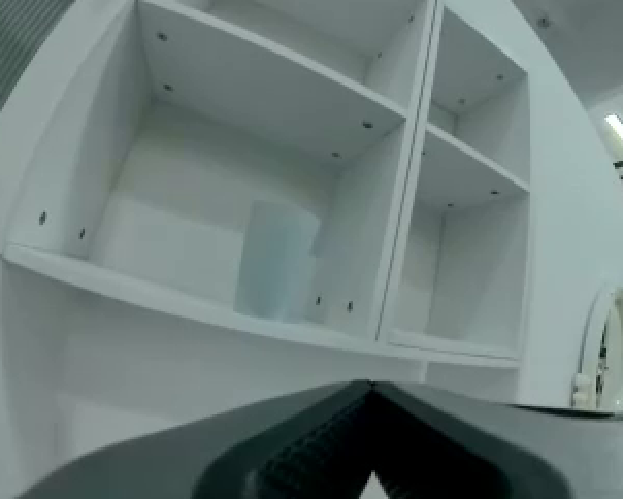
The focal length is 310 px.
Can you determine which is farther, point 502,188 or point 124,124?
point 502,188

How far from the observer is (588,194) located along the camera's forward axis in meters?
1.009

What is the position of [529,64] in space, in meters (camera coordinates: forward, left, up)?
(0.934, -0.853, 0.747)

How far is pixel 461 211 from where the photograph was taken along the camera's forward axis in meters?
0.630

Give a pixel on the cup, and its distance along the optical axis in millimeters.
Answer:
(277, 260), 328 millimeters

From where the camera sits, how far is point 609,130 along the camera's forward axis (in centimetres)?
336.5

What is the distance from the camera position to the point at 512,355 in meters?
0.418

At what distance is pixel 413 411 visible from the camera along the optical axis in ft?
0.272

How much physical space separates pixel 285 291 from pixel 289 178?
0.298 meters

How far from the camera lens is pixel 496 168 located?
0.441m

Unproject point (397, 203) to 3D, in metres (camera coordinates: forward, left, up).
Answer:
(0.376, -0.106, 0.058)

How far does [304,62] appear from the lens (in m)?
0.348

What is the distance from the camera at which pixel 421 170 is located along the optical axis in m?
0.515

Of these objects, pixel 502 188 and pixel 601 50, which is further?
pixel 601 50

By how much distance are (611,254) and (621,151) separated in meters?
4.541

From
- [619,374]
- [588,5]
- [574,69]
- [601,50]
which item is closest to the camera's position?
[619,374]

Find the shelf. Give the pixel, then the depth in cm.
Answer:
(172, 300), 28.7 cm

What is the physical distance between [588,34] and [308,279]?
5109mm

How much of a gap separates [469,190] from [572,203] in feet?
2.650
